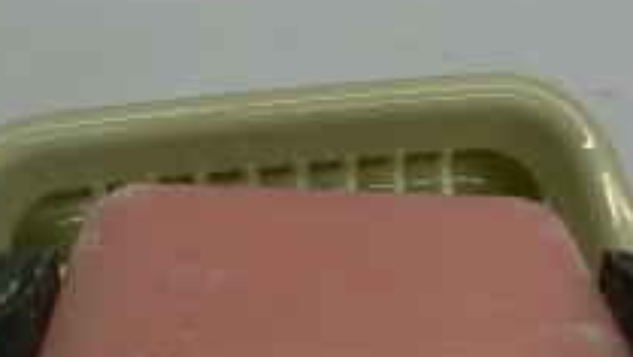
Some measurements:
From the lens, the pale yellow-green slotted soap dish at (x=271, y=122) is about 12.2 centimeters away.
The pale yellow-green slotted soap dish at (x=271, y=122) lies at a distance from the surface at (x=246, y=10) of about 6.4 centimeters.
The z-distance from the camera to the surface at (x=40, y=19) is 16.7 centimeters.
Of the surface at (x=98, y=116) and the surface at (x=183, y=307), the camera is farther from the surface at (x=98, y=116).
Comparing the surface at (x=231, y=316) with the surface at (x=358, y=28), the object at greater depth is the surface at (x=358, y=28).
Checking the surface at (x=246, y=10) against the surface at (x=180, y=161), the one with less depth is the surface at (x=180, y=161).
